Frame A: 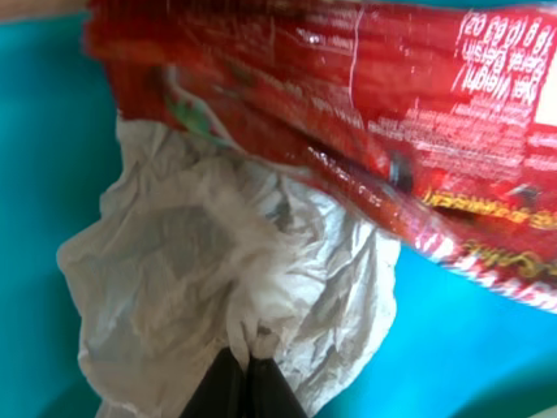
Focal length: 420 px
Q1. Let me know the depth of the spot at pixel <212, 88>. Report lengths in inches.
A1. 3.6 inches

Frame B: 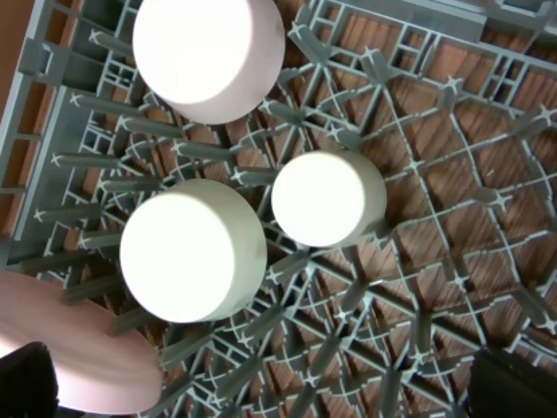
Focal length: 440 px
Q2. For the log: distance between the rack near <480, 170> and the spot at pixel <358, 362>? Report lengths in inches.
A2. 7.2 inches

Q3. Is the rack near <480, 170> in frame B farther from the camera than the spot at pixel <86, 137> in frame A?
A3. Yes

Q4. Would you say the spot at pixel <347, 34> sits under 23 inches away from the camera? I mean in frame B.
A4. Yes

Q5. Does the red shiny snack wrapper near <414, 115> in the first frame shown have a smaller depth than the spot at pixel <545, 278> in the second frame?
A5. Yes

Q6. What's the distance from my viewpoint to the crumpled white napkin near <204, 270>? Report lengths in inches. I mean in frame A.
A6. 4.0 inches

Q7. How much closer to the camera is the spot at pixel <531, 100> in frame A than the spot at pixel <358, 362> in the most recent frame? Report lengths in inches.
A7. 11.1 inches

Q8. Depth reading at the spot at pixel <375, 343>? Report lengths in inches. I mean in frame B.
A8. 14.3 inches

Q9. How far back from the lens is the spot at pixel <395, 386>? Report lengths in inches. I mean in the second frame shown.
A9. 13.8 inches

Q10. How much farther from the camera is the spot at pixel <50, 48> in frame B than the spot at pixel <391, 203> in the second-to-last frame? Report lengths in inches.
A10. 10.6 inches

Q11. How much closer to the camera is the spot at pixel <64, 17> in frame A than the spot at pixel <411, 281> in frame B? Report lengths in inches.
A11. 10.4 inches

